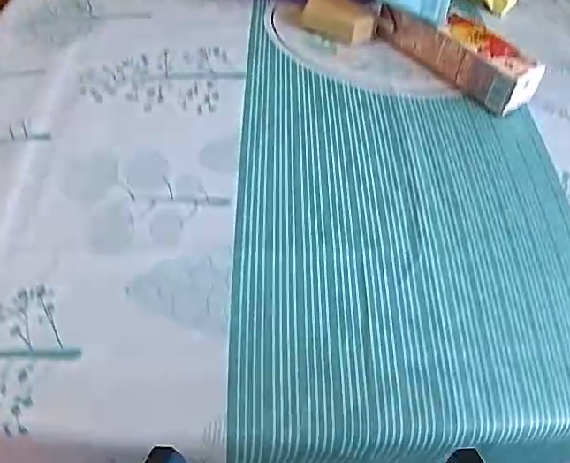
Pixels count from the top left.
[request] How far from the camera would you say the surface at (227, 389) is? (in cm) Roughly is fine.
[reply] 24
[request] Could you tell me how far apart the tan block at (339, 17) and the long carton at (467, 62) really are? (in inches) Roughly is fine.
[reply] 4
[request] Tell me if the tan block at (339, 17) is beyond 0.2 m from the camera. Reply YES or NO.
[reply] YES
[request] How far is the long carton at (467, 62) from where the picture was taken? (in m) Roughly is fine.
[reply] 0.39
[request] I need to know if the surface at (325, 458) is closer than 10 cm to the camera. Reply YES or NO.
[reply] NO
